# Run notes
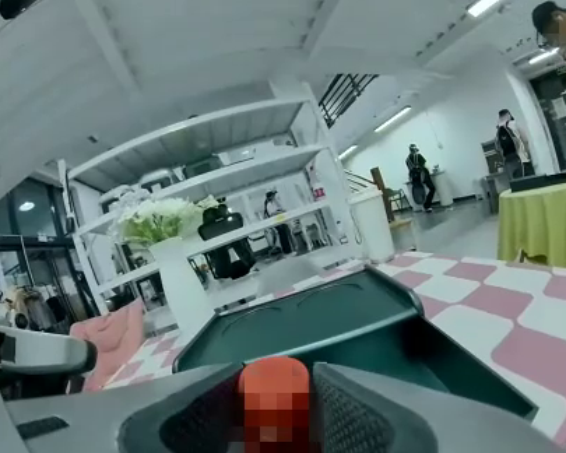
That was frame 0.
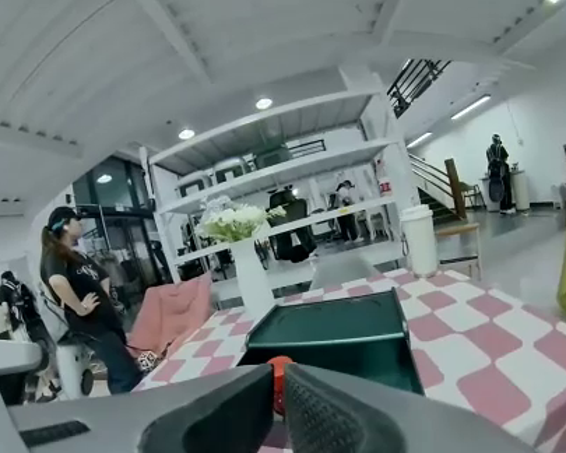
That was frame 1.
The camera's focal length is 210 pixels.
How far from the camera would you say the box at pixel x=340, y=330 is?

10.9 inches

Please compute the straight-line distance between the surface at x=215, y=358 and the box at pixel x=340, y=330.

12.0 inches

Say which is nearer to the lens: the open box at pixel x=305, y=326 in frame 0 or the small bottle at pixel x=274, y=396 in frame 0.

the small bottle

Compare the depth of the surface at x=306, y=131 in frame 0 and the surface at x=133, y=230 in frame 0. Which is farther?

the surface at x=306, y=131 in frame 0

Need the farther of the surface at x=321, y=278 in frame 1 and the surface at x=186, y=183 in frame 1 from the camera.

the surface at x=186, y=183 in frame 1

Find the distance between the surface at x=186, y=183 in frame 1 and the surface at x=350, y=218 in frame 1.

156.1 inches

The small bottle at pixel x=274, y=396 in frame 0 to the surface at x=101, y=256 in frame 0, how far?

298.2 inches

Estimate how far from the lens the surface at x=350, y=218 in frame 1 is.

192.2 inches

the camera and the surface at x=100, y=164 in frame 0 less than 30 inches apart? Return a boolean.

false

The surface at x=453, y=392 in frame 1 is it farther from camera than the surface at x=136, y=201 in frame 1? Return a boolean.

false

